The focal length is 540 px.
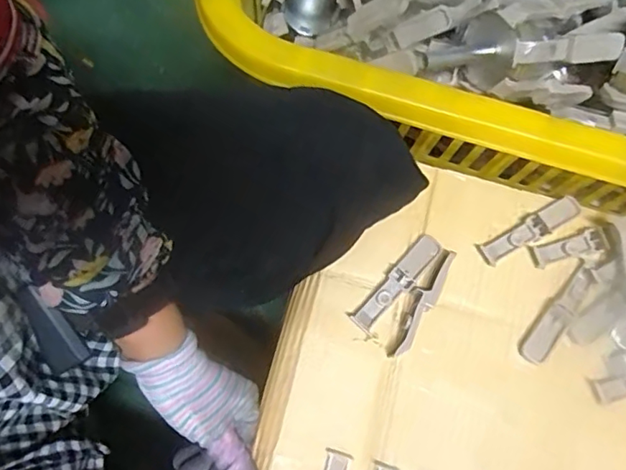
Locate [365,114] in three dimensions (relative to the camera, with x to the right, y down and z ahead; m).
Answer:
(0.063, -0.146, 0.663)

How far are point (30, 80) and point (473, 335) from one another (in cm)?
36.7

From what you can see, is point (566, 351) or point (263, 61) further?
point (566, 351)

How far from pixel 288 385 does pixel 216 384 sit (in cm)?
6.0

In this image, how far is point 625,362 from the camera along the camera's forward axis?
444 mm

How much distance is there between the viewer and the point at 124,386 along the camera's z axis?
2.158 feet

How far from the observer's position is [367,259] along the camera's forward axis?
44.8 centimetres

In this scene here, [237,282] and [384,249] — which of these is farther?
[237,282]

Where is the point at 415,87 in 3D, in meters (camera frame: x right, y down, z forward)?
(0.070, -0.102, 0.379)

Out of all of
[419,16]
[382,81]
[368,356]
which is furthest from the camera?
[419,16]

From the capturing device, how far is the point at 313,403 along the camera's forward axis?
0.417 metres

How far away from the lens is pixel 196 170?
0.705 m

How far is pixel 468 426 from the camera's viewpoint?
42.5cm

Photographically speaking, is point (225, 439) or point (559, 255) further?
point (559, 255)

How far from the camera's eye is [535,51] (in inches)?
16.41

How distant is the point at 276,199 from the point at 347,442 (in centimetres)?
36.1

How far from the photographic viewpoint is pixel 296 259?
69.2cm

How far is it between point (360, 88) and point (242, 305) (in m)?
0.380

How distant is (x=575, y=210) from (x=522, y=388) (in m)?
0.158

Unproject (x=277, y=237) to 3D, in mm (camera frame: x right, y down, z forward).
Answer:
(-46, 3, 697)

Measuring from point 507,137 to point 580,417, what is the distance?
0.227 m

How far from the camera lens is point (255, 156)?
70.3cm

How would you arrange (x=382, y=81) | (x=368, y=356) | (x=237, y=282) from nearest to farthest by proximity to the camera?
(x=382, y=81), (x=368, y=356), (x=237, y=282)
